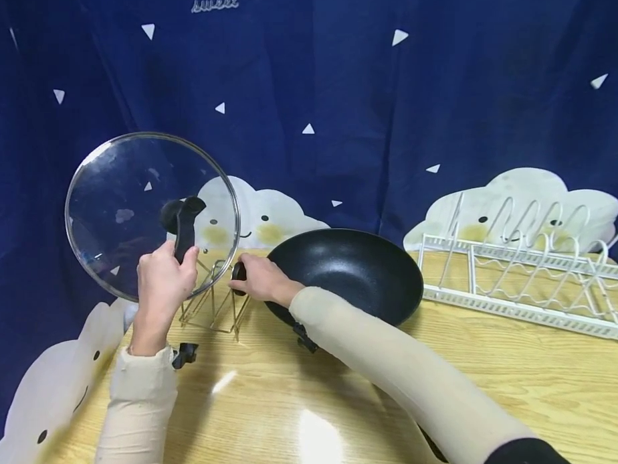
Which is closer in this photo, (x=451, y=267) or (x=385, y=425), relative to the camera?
(x=385, y=425)

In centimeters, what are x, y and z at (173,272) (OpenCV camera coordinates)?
(-17.0, 5.6, 38.3)

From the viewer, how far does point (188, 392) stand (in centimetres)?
52.0

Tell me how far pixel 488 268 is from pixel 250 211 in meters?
0.544

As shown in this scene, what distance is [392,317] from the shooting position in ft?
1.898

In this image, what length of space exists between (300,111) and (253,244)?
0.387m

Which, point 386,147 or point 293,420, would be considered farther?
point 386,147

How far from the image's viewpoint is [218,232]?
79.0 cm

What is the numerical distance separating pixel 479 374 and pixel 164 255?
20.72 inches

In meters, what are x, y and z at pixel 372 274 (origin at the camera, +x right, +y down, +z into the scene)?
(0.134, 0.102, 0.711)

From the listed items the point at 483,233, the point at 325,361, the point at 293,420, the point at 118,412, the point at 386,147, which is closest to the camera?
the point at 118,412

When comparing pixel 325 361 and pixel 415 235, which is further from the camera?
pixel 415 235

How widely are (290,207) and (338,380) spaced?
1.334 feet

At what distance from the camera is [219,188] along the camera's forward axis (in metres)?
0.755

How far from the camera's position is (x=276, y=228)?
2.641 feet

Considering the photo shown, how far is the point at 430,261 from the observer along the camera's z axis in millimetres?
757

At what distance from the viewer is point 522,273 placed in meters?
0.735

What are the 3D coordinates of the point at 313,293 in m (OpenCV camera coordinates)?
(0.005, 0.093, 0.438)

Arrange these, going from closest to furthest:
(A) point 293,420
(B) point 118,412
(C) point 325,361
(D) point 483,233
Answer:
(B) point 118,412 < (A) point 293,420 < (C) point 325,361 < (D) point 483,233

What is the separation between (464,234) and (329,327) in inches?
19.57

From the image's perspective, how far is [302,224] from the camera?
0.783m

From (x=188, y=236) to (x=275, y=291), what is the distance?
15.6 centimetres

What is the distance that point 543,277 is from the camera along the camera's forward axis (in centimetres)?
69.9
